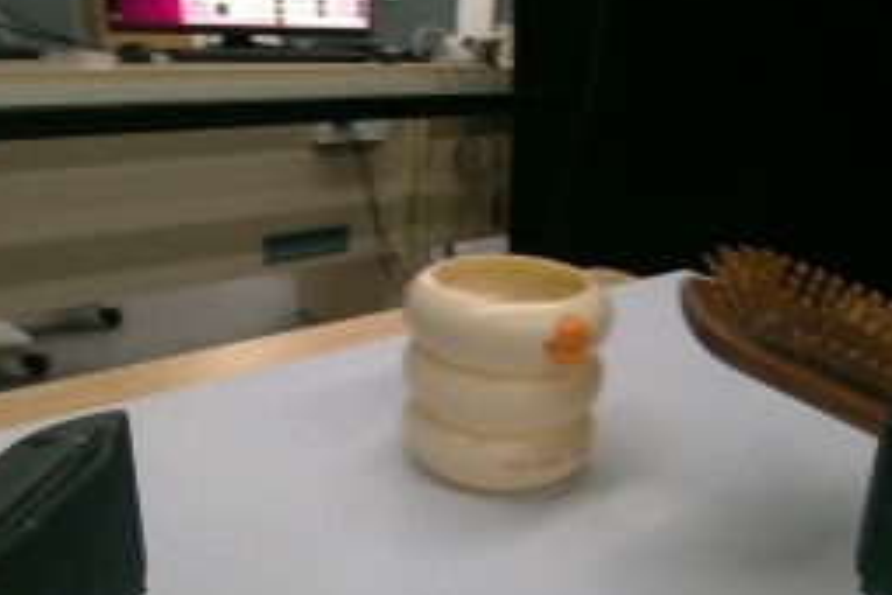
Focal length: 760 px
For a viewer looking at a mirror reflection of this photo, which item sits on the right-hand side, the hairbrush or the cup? the cup
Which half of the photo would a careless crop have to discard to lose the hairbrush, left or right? right
